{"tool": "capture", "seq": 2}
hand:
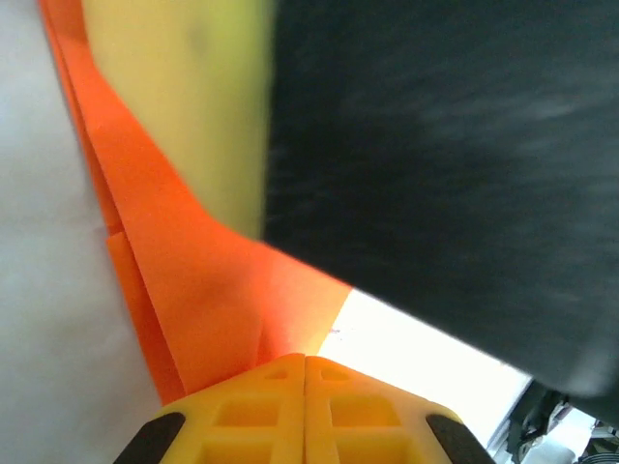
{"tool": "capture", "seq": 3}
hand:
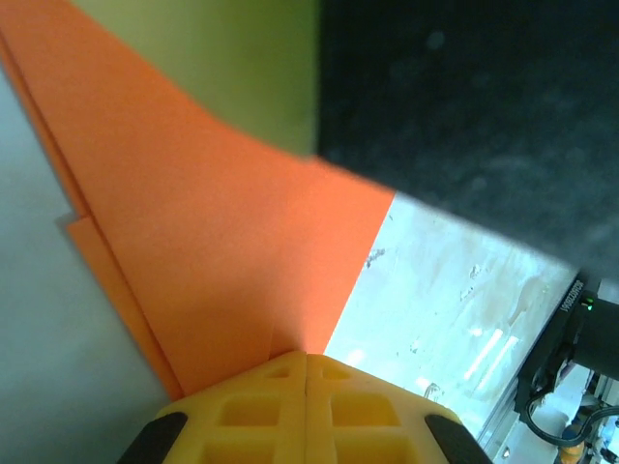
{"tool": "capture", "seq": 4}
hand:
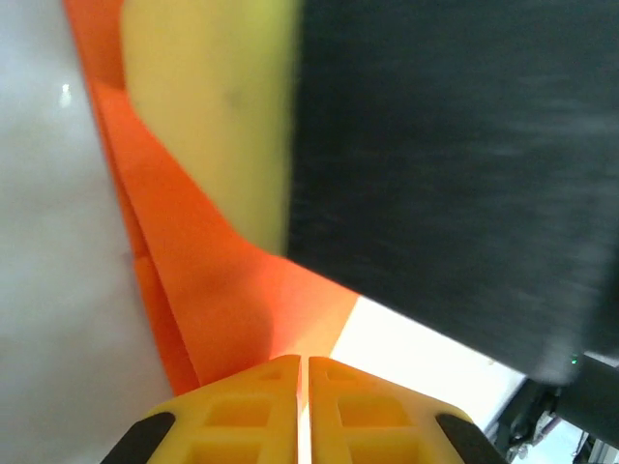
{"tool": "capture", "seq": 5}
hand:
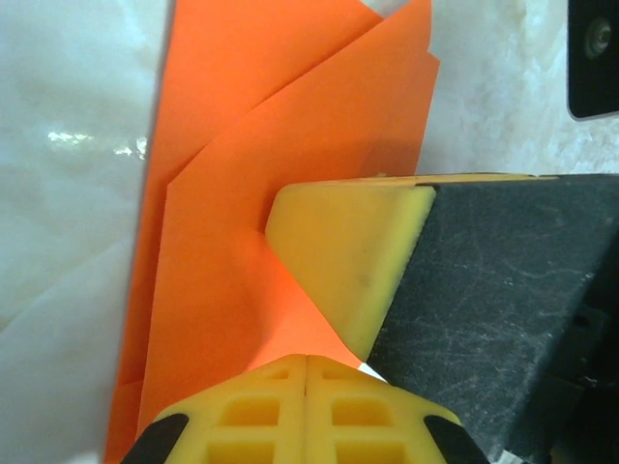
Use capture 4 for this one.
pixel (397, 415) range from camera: 6.9 cm
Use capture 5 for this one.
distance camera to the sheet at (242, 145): 8.7 cm
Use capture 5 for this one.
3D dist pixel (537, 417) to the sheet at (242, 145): 8.0 cm
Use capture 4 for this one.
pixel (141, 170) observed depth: 7.0 cm
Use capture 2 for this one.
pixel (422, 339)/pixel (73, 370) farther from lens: Pixel (422, 339)
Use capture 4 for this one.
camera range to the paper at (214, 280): 8.6 cm
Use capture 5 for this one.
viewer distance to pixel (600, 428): 6.5 cm
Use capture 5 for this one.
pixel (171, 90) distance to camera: 7.4 cm
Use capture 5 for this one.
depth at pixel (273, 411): 7.2 cm
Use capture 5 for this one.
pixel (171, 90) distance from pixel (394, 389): 7.2 cm
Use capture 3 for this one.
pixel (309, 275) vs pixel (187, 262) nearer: Pixel (187, 262)
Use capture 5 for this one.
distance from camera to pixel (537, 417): 6.8 cm
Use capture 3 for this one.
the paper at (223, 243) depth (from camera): 7.0 cm
